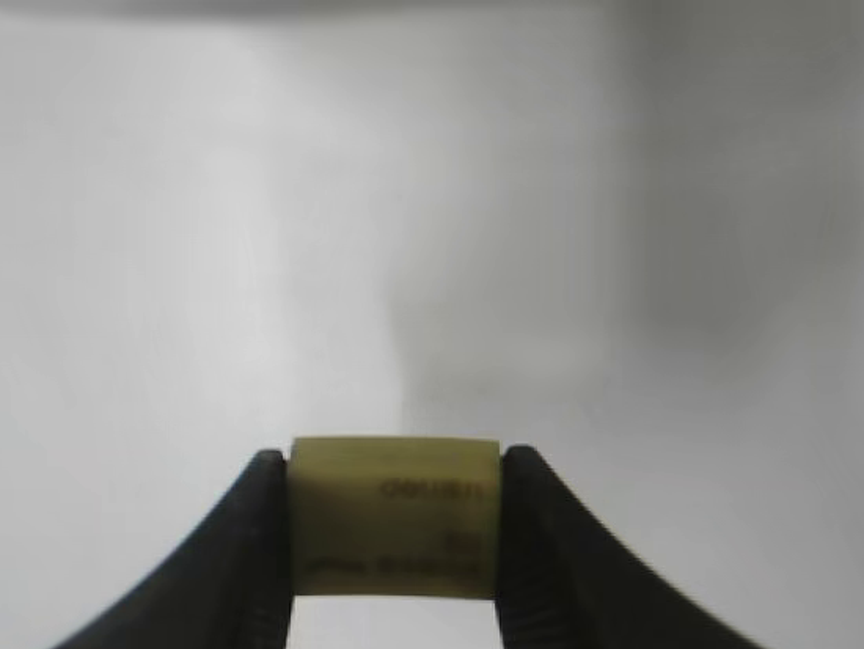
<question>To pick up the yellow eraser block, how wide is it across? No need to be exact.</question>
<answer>The yellow eraser block: about 3 cm.</answer>
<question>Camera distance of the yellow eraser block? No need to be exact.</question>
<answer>Around 11 cm.</answer>
